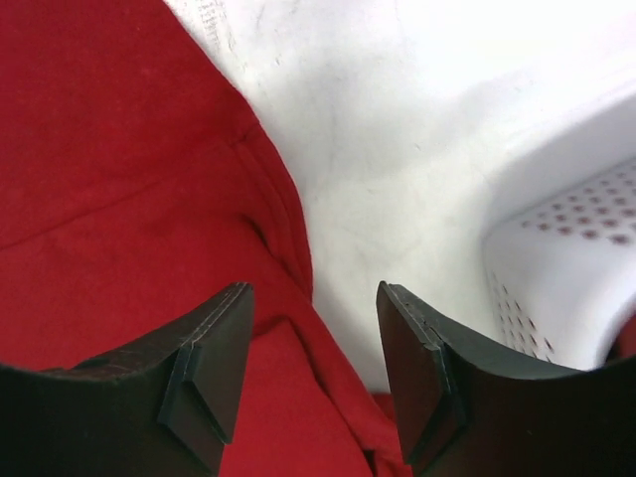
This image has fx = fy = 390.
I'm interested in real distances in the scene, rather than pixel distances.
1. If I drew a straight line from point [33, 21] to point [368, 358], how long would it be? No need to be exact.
9 in
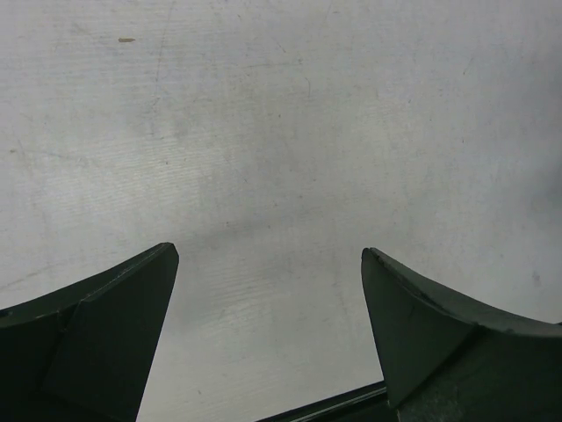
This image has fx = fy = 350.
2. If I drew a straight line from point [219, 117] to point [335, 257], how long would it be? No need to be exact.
6 in
